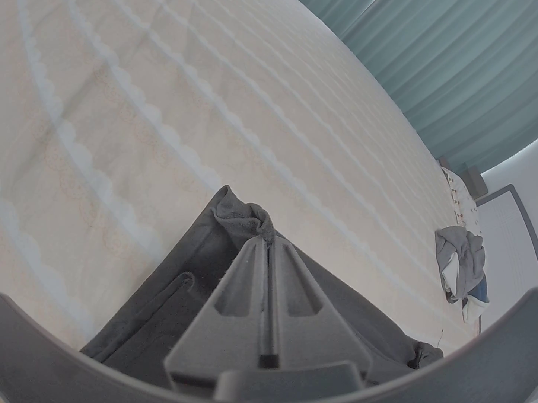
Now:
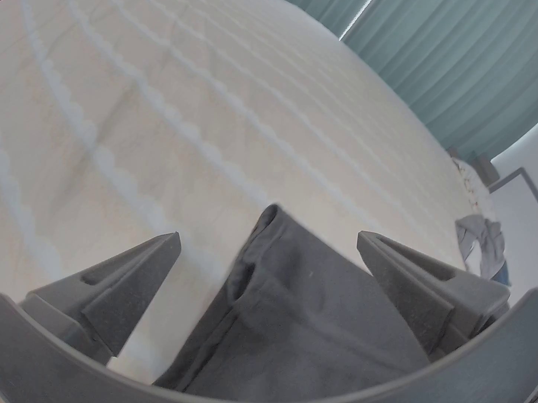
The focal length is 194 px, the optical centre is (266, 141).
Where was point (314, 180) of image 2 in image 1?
[277, 173]
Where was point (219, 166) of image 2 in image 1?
[174, 149]
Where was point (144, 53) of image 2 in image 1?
[122, 35]
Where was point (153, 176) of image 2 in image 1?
[109, 153]
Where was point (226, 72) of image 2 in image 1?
[202, 58]
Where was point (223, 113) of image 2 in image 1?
[189, 98]
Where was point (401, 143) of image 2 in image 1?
[386, 146]
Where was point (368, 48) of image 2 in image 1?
[367, 50]
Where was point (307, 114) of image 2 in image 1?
[283, 107]
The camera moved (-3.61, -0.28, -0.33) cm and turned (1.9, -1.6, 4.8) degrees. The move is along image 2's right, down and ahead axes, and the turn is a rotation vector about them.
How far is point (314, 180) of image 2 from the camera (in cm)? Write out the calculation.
Match in image 1: (277, 173)
Lens distortion: small
Without the rotation = (277, 173) rotated by (-1.9, 1.6, -4.8) degrees = (285, 178)
Parallax in x = 285 - 314 = -29 px
Pixels from centre = 285 - 266 = 19 px
Depth = (focal length * move right - pixels from centre * move ahead) / parallax = (194 * (-3.61) - 19 * (-0.33)) / (-29) = (-700.34 - (-6.27)) / (-29) = -694.07 / (-29) = 23.9 cm
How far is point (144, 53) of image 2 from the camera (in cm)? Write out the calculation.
Match in image 1: (122, 35)
Lens distortion: too large to triangulate
Depth ~ 20.8 cm
